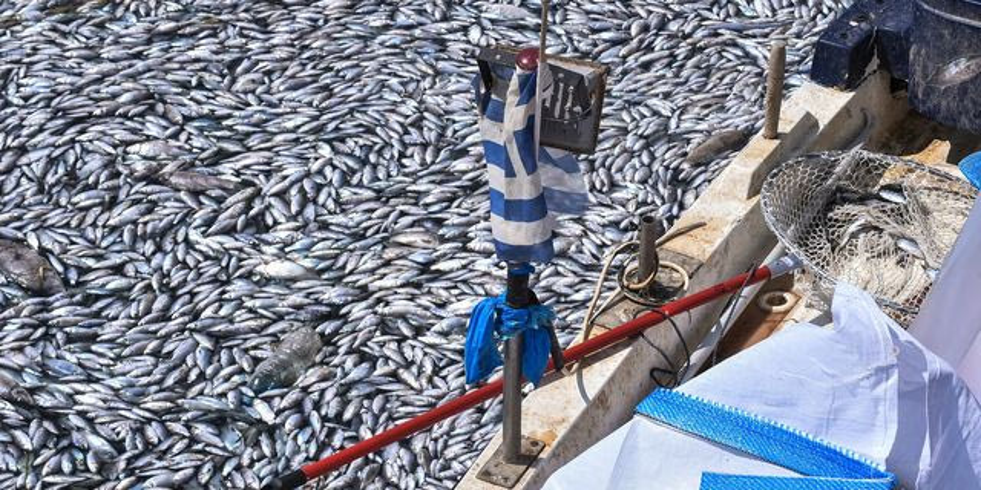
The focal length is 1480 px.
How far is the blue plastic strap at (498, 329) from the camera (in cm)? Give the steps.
Edges: (465, 341), (557, 341)
Actual span ≈ 29.4 cm
Apparent span = 557 - 465 = 92 px
Distance from the camera = focal length * actual span / apparent span = 1480 * 29.4 / 92 = 473.0 cm
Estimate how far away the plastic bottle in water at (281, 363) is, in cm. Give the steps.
Edges: (315, 330), (256, 393)
Actual span ≈ 37.8 cm
Apparent span = sqrt((315 - 256)^2 + (393 - 330)^2) = 86 px
Distance from the camera = focal length * actual span / apparent span = 1480 * 37.8 / 86 = 650.5 cm
